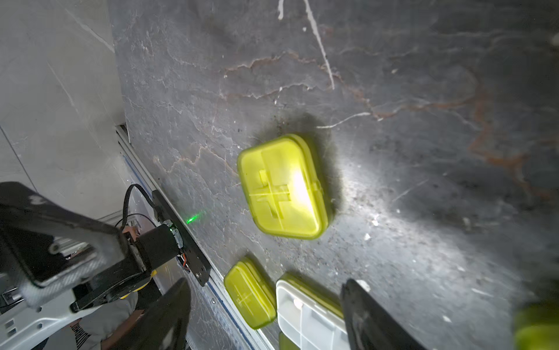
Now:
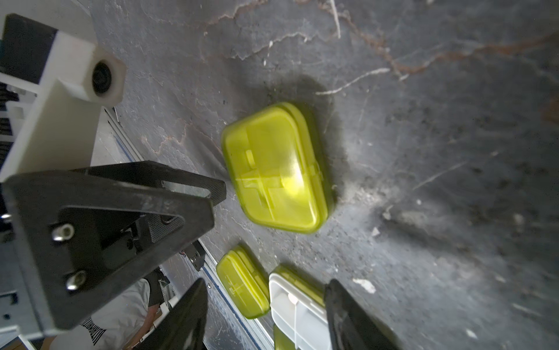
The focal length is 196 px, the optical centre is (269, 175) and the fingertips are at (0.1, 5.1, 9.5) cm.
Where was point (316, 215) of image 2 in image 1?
[319, 223]
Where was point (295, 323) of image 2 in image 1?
[301, 327]
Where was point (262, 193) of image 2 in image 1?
[273, 206]
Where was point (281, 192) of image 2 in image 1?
[289, 204]
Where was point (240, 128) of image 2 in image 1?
[256, 152]
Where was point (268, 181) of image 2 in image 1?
[278, 195]
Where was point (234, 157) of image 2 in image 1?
[248, 176]
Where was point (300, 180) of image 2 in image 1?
[305, 194]
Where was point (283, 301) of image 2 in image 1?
[289, 307]
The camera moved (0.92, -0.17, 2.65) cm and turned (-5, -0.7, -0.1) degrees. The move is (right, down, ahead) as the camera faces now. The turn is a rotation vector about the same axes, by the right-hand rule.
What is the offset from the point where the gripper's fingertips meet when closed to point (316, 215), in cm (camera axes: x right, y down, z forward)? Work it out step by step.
Match in image 1: (319, 223)
Lens distortion: small
Without the rotation = (319, 223) rotated by (5, 0.7, 0.1) degrees = (321, 205)
Shift in y = 205 − 215 = -10 px
Pixels from centre = 205 − 175 = 30 px
Depth = (focal length × move down − pixels from centre × move ahead) / shift = (196 × (-0.17) − 30 × 2.65) / (-10) = (-33.32 − 79.5) / (-10) = -112.82 / (-10) = 11.3 cm
Right of the camera = (x − centre x) × depth / focal length = (316 − 269) × 11.3 / 196 = 2.7 cm
Down from the camera = (y − centre y) × depth / focal length = (215 − 175) × 11.3 / 196 = 2.3 cm
From the fingertips = (right, down, depth) − fingertips = (2.7, 2.3, 11.3) − (0.1, 5.1, 9.5) = (2.6, -2.8, 1.8) cm
Would closing now pinch that exact spot? no
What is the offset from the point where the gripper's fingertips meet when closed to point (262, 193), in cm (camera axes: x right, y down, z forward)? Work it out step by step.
Match in image 1: (273, 206)
Lens distortion: small
Without the rotation = (273, 206) rotated by (5, 0.7, 0.1) degrees = (275, 189)
Shift in x = 275 − 262 = 13 px
Pixels from centre = 275 − 269 = 6 px
Depth = (focal length × move right − pixels from centre × move ahead) / shift = (196 × 0.92 − 6 × 2.65) / 13 = (180.32 − 15.9) / 13 = 164.42 / 13 = 12.6 cm
Right of the camera = (x − centre x) × depth / focal length = (262 − 269) × 12.6 / 196 = -0.5 cm
Down from the camera = (y − centre y) × depth / focal length = (193 − 175) × 12.6 / 196 = 1.2 cm
From the fingertips = (right, down, depth) − fingertips = (-0.5, 1.2, 12.6) − (0.1, 5.1, 9.5) = (-0.6, -3.9, 3.1) cm
Would closing now pinch that exact spot? no
